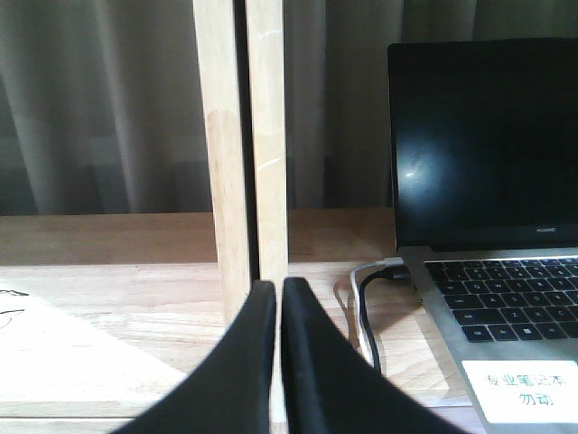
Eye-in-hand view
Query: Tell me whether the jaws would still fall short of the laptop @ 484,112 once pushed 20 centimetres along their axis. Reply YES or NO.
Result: YES.
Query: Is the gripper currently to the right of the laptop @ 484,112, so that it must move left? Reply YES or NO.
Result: NO.
